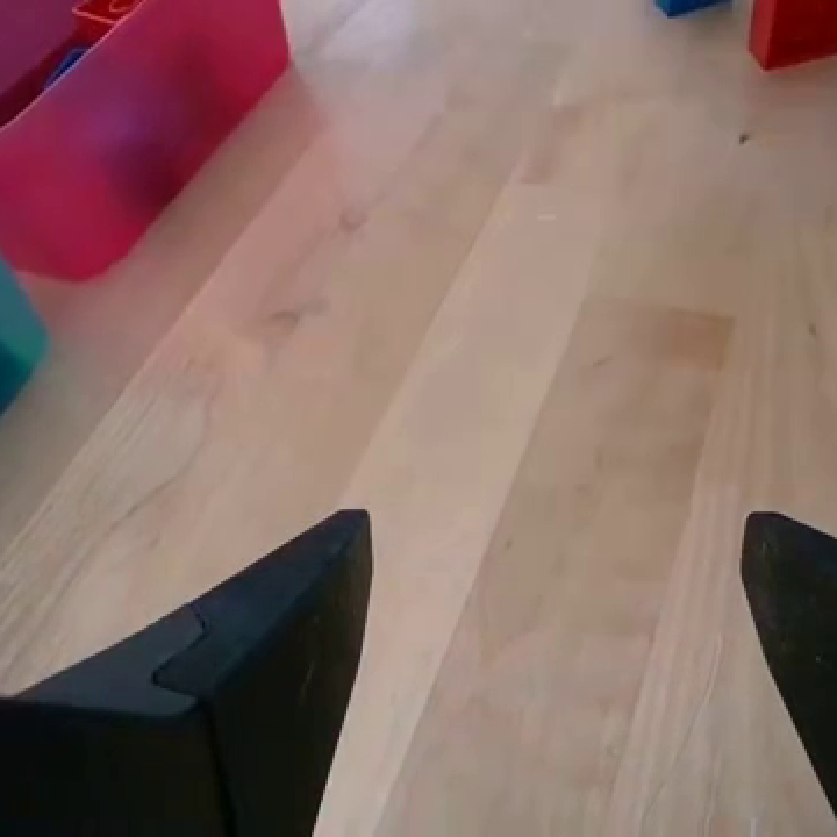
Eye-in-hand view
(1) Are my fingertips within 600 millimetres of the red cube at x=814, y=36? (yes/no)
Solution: yes
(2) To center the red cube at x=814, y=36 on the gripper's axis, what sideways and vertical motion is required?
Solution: 120 millimetres right, then 100 millimetres up
